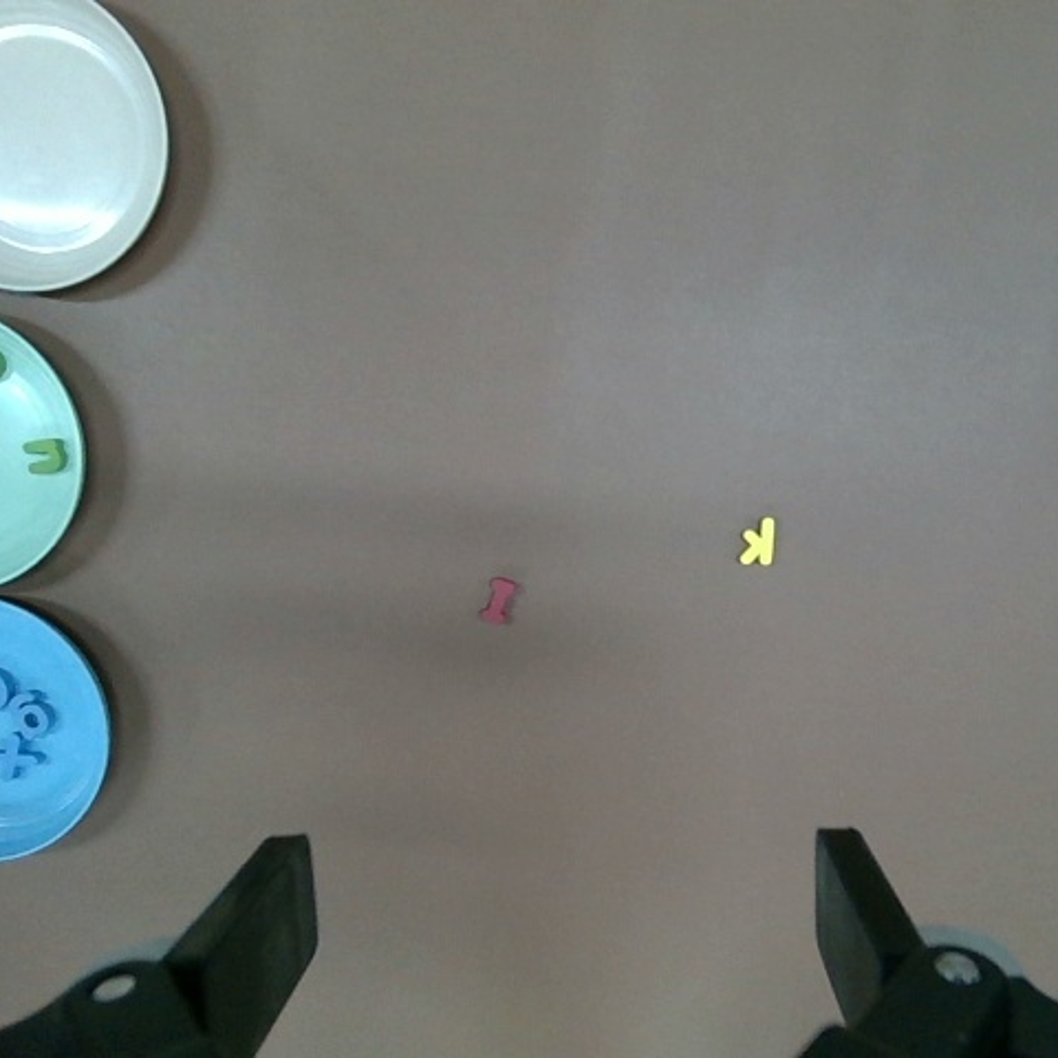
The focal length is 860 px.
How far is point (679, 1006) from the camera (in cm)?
64.6
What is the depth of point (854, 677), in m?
0.611
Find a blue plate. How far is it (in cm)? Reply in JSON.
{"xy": [9, 699], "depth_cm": 61.5}
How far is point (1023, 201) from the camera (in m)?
0.569
